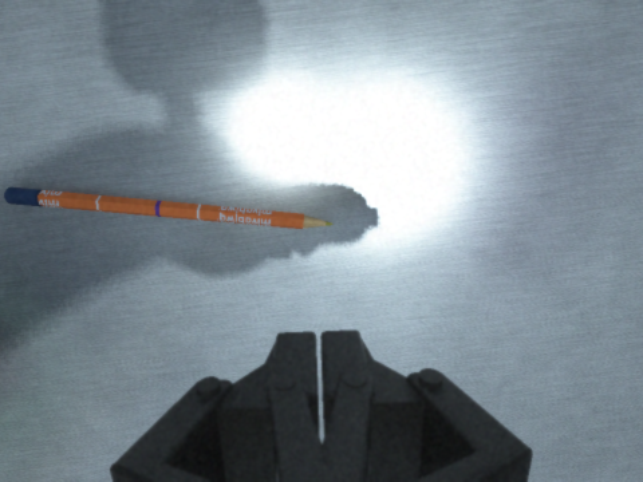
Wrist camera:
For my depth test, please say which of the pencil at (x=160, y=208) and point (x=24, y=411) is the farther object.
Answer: point (x=24, y=411)
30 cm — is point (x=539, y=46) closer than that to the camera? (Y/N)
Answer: Y
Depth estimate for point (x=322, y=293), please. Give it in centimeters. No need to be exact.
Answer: 19 cm
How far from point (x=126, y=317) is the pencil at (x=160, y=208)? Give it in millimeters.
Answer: 67 mm
